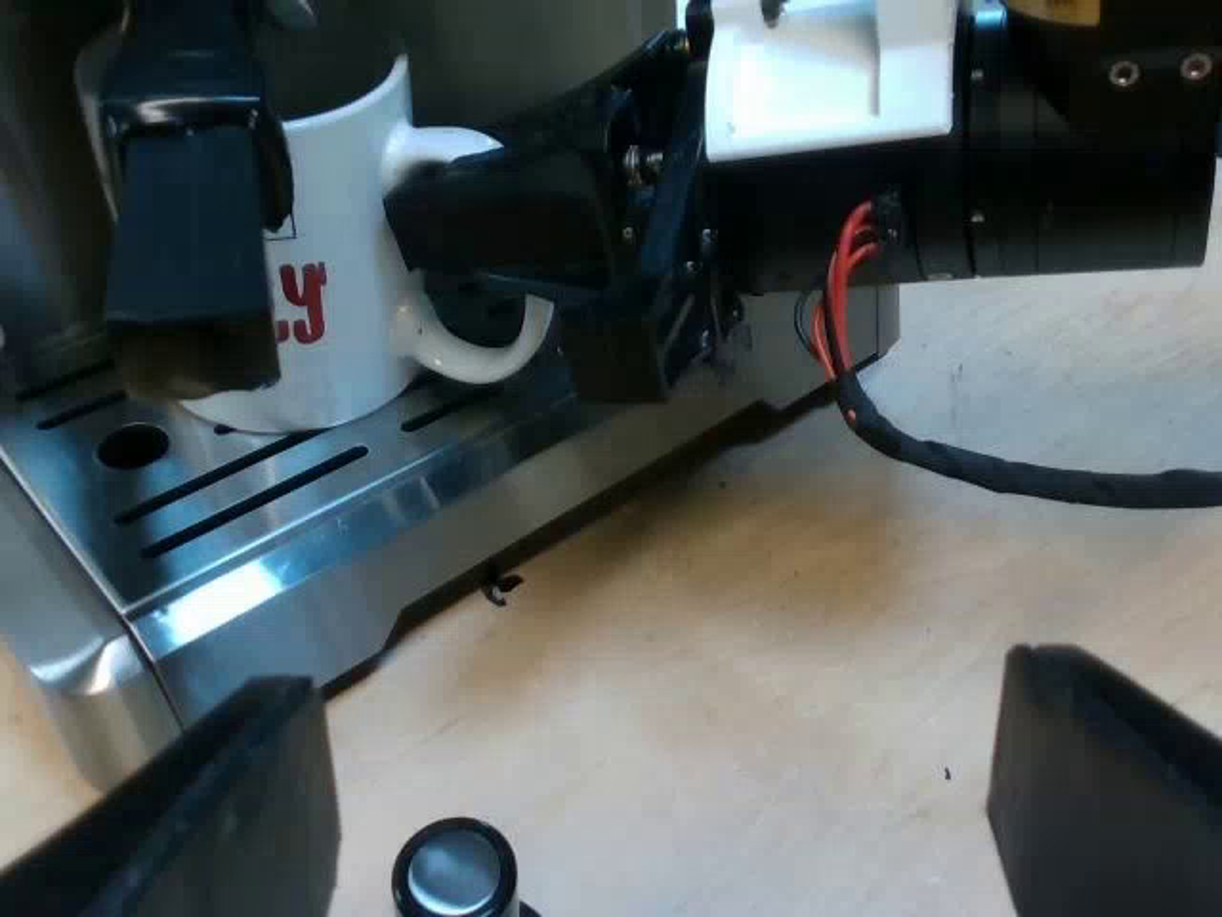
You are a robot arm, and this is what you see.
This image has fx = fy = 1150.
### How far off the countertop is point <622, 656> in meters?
0.000 m

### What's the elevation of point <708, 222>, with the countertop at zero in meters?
0.150 m

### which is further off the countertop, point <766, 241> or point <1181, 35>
point <1181, 35>

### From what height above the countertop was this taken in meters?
0.283 m

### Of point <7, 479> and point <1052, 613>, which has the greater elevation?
point <7, 479>

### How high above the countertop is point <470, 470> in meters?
0.053 m

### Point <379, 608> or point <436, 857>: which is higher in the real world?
point <436, 857>

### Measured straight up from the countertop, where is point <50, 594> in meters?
0.053 m

